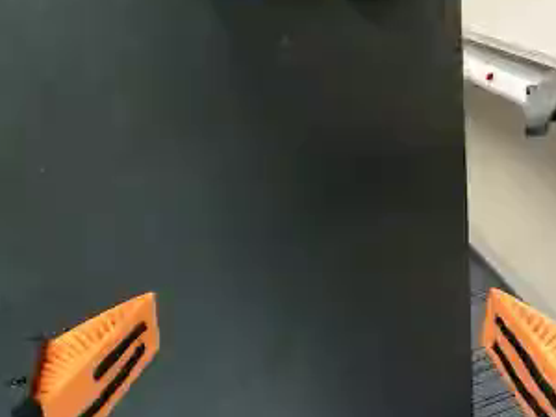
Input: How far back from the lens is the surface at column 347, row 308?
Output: Close to 37.3 cm.
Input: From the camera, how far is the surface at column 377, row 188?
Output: Somewhere near 34.0 cm.
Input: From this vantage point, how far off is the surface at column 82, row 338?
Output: It's roughly 14.8 cm from the lens.
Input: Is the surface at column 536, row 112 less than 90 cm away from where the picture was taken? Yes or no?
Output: Yes.
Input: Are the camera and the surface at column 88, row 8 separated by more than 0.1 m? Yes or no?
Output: Yes.
